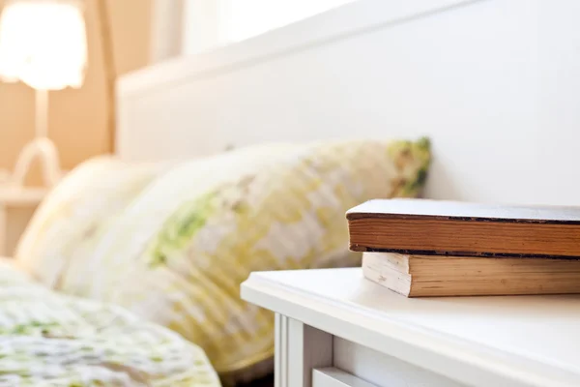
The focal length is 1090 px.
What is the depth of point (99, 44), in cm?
347.8
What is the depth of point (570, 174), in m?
1.633
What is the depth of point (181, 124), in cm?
267.3
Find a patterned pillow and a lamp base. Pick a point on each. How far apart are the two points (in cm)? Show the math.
Patterned pillow: at (238, 235), depth ≈ 169.6 cm
Lamp base: at (43, 158), depth ≈ 315.7 cm
Offset across the image ≈ 65.2 cm
Depth offset = 315.7 - 169.6 = 146.1 cm
Distance = sqrt(offset across the image^2 + depth offset^2) = sqrt(65.2^2 + 146.1^2) = 160.0 cm
